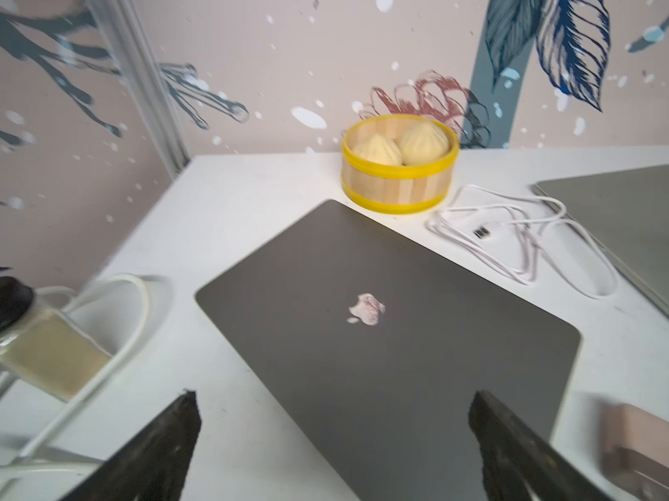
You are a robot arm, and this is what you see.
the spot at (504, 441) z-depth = 79mm
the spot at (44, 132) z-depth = 336mm
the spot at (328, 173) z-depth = 468mm
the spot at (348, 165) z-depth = 385mm
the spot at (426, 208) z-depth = 386mm
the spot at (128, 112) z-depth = 453mm
